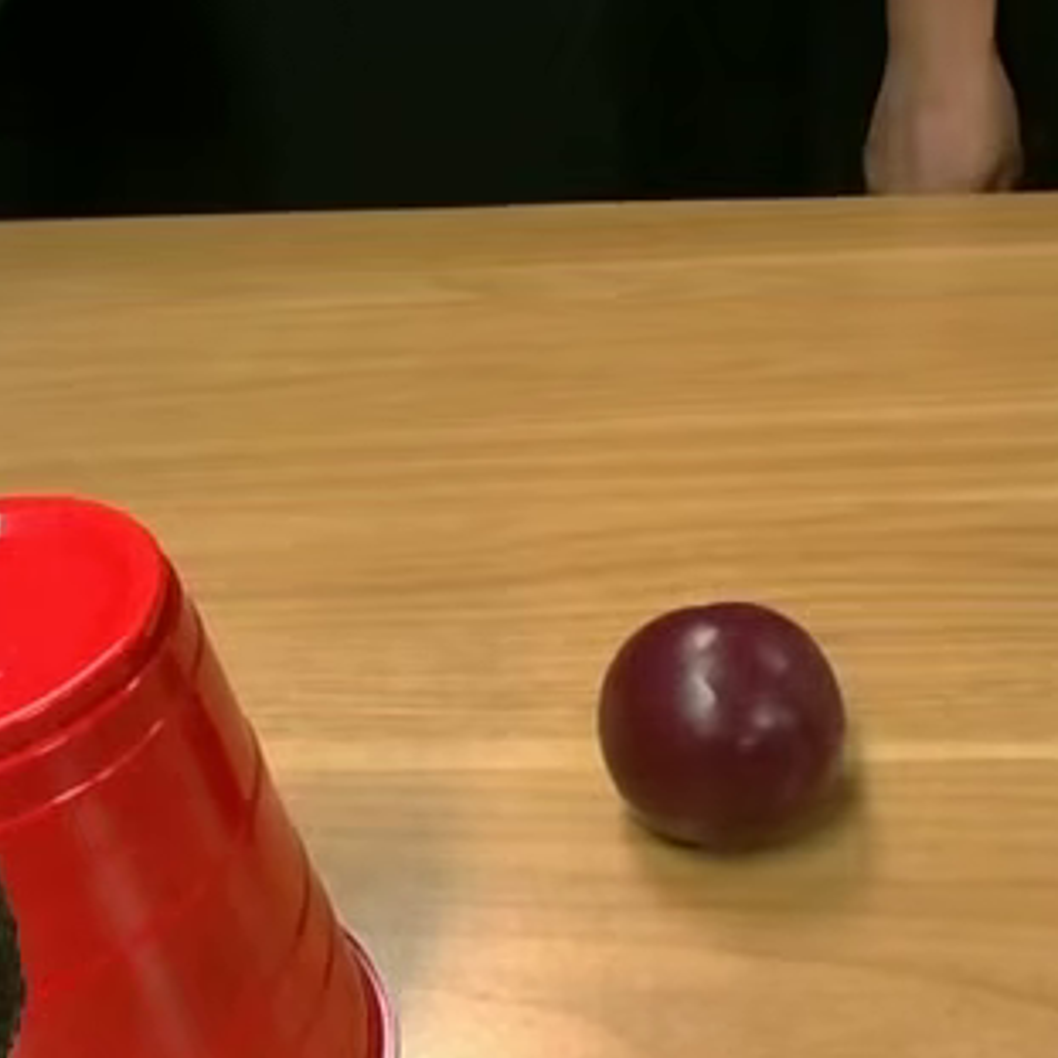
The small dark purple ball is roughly 5.2 cm across.
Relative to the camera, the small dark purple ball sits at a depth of 27.5 cm.
